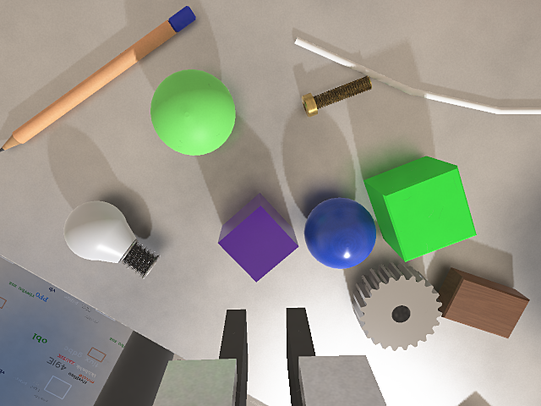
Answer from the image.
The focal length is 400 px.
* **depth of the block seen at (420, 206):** 20.5 cm
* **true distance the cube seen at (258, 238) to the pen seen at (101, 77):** 11.9 cm
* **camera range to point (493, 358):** 27.5 cm
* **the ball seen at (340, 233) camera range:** 20.8 cm
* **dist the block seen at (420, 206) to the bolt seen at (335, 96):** 7.4 cm
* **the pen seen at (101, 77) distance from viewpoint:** 21.3 cm
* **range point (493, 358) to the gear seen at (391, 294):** 10.1 cm
